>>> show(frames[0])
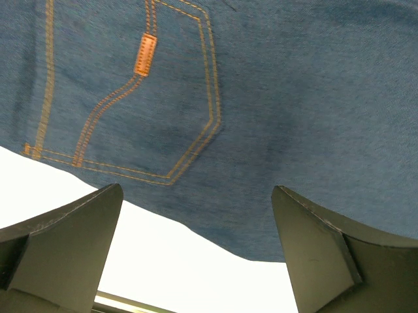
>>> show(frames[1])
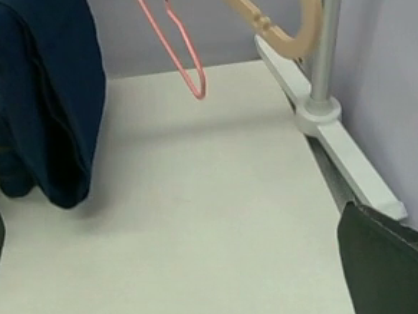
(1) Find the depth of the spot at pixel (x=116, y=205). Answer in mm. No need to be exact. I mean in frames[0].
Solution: 141 millimetres
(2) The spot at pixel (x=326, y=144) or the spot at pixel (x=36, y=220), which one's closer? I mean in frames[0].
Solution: The spot at pixel (x=36, y=220)
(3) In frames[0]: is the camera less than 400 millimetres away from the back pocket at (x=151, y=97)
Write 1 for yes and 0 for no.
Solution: 1
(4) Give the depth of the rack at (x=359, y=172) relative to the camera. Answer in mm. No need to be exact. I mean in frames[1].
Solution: 655 millimetres
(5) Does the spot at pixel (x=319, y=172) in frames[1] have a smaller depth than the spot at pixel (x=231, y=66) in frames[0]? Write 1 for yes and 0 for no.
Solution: 0
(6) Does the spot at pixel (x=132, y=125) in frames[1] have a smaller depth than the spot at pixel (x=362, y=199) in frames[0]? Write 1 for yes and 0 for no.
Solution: 0
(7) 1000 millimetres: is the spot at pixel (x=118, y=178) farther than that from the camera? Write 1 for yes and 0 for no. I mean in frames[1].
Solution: 0
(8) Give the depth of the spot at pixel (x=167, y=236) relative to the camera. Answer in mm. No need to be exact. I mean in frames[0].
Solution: 265 millimetres
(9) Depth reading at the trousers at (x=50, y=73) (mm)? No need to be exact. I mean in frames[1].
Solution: 523 millimetres
